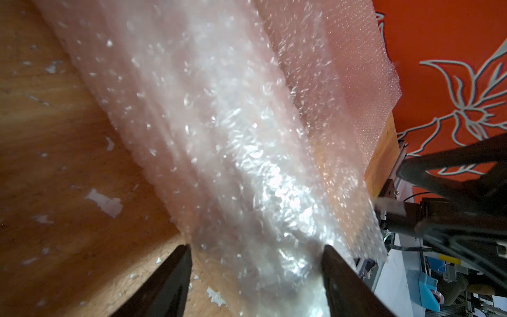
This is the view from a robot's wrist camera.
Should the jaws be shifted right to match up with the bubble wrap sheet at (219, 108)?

No

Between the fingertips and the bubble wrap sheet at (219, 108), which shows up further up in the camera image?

The bubble wrap sheet at (219, 108)

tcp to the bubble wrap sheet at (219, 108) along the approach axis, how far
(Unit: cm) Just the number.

0.7

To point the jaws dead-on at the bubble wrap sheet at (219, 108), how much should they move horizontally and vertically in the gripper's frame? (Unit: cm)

1.4 to the left and 7.2 up

